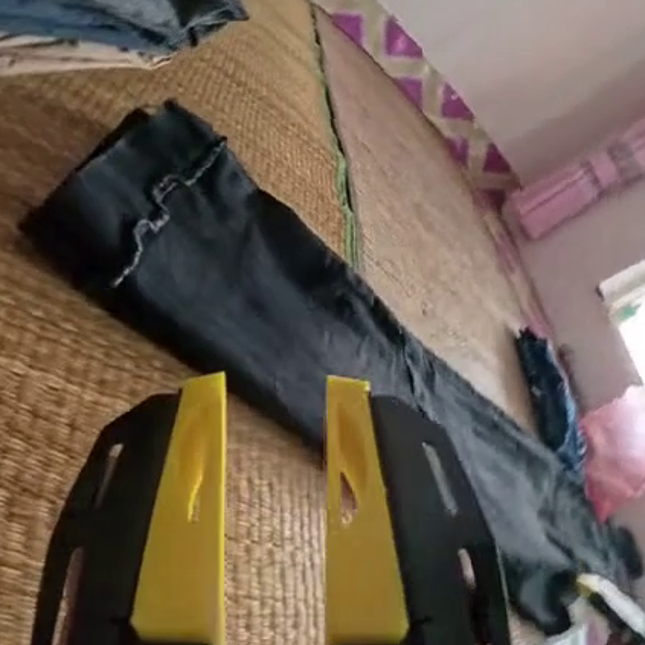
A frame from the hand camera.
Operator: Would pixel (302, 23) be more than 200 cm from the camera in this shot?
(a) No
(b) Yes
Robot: (a)
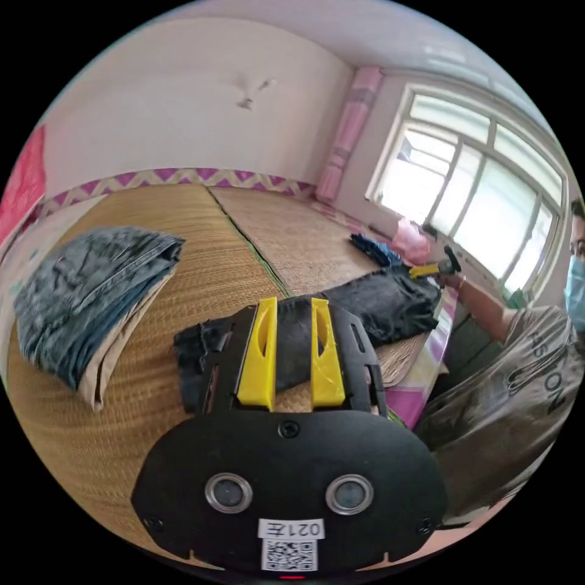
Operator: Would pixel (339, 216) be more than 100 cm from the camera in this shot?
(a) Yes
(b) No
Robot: (a)
